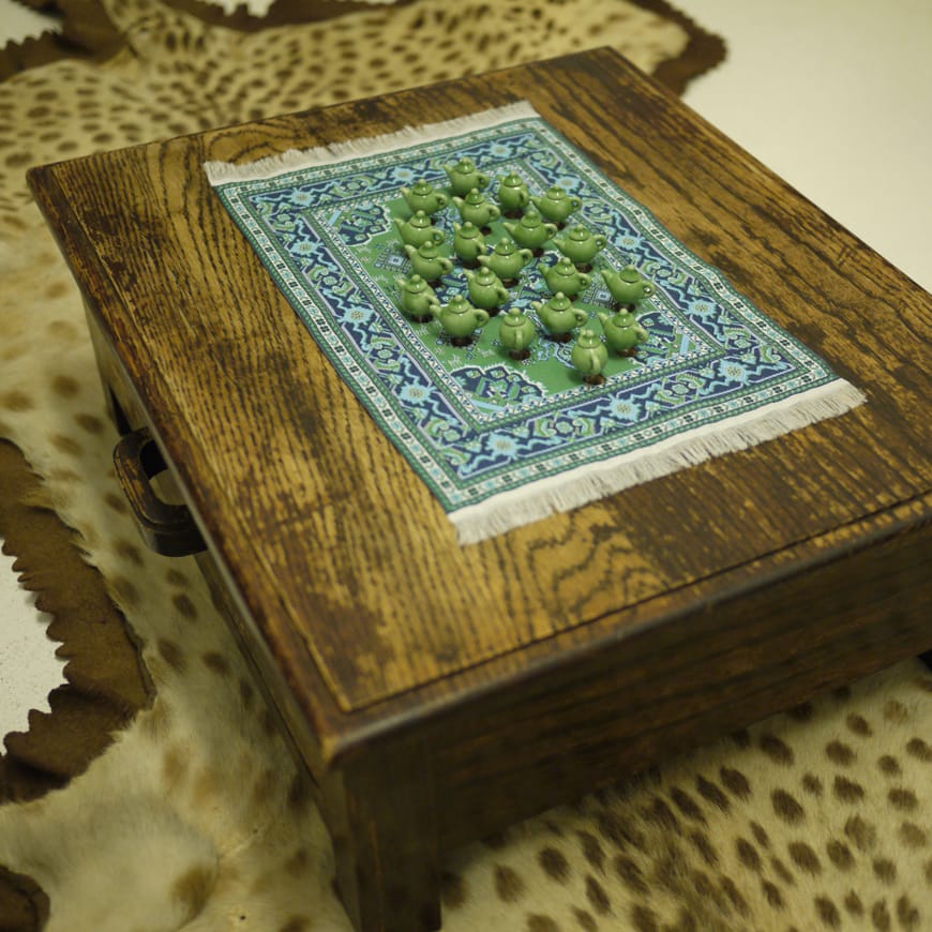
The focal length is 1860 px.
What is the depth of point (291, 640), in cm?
68.0
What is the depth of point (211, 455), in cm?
74.4
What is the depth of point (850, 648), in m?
0.799
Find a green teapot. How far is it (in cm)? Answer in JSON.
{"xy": [460, 319], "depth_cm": 78.6}
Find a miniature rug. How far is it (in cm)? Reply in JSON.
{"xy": [478, 386], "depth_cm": 77.4}
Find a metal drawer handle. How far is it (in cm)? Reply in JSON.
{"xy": [147, 504], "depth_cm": 78.9}
